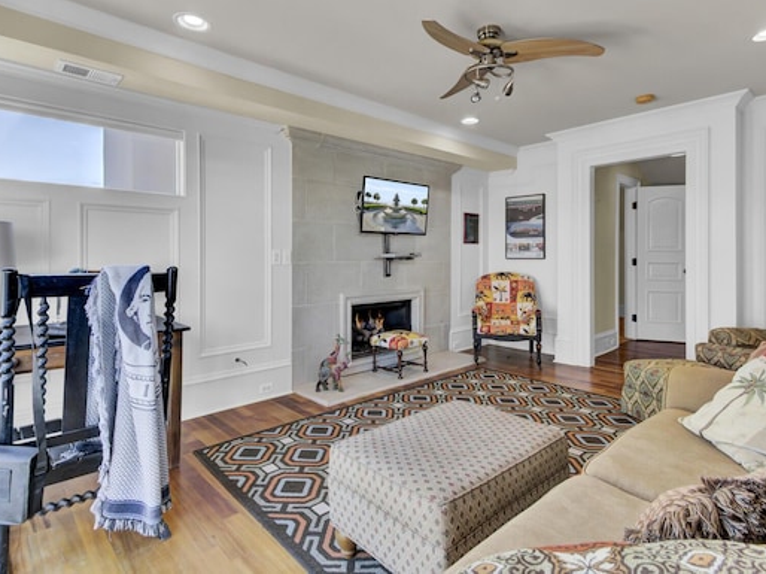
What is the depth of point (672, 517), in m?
0.671
